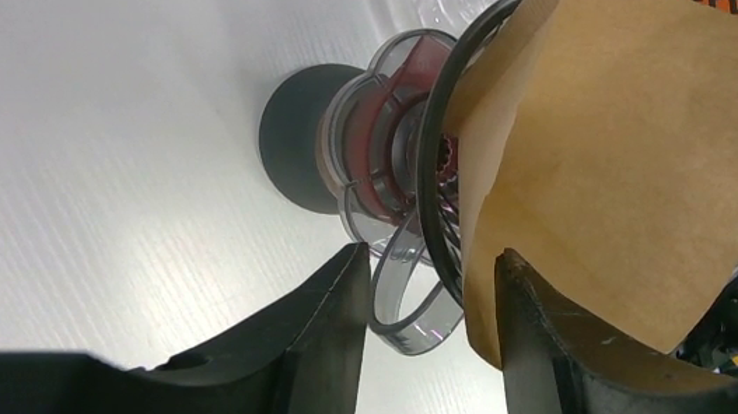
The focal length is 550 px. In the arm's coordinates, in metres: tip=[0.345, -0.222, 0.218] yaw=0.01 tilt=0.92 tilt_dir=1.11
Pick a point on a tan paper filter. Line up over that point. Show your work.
Tan paper filter: pixel (650, 181)
Where the gripper would land: (429, 262)
Error right in the image ≈ 0.069 m
Error up in the image ≈ 0.021 m
Image right, in the arm's axes = (cos(yaw), sin(yaw)) = (cos(0.01), sin(0.01)) = (1.000, 0.010)
Image up, in the arm's axes = (-sin(yaw), cos(yaw)) = (-0.010, 1.000)
Move = error right × image right + error up × image up = 0.069 × (1.000, 0.010) + 0.021 × (-0.010, 1.000) = (0.069, 0.022) m
New position = tip + move = (0.345, -0.222) + (0.069, 0.022) = (0.414, -0.200) m
Length of the move = √(0.069² + 0.022²) = 0.072 m
Lined up before the move (within 0.02 m)? 0.072 ≥ 0.02, so no
